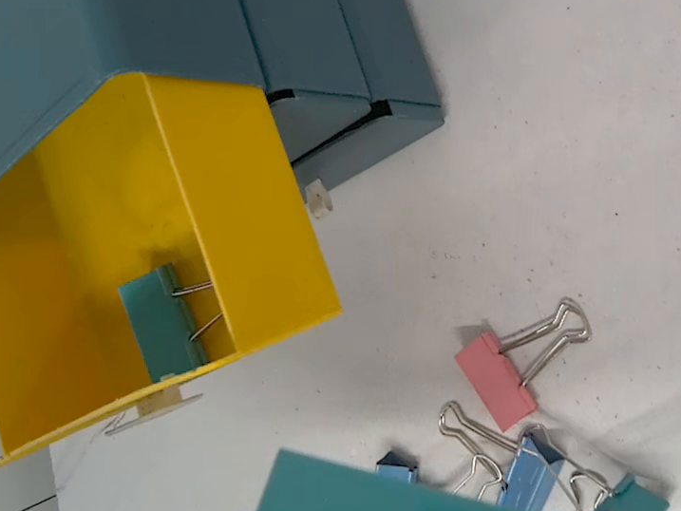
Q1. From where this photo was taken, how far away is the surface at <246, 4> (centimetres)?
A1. 27.8

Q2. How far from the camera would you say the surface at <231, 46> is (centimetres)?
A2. 26.3

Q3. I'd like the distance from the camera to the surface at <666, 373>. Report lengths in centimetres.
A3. 32.2

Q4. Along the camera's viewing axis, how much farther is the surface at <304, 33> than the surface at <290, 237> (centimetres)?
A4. 4.7

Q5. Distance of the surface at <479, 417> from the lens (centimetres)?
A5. 40.1

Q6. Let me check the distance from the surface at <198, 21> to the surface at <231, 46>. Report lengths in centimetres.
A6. 1.6

